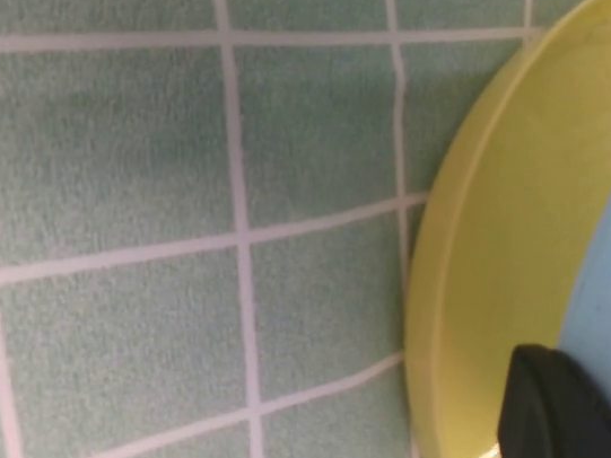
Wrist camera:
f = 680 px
**What's the z-distance of the yellow plate at (509, 234) from the camera? Answer in a sentence.**
From the lens, the yellow plate at (509, 234) is about 19.6 cm away.

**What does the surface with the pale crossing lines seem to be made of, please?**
Woven fabric, it seems.

**I'm checking: point (2, 186) further than 9 cm from the camera? Return a boolean.**
True

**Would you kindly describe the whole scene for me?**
A green surface with a pale grid pattern fills most of the view, and part of a yellow dish with a raised rim sits on the right. A smooth, light blue shape overlaps the dish at the right edge, and a dark part, likely the gripper's, shows in the lower right corner.

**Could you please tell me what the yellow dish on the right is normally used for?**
It is normally used for holding or serving food.

**Point (399, 53) is further than point (60, 397) by how much? Answer in a sentence.**
Compared with point (60, 397), point (399, 53) is farther from the lens by 3.2 cm.

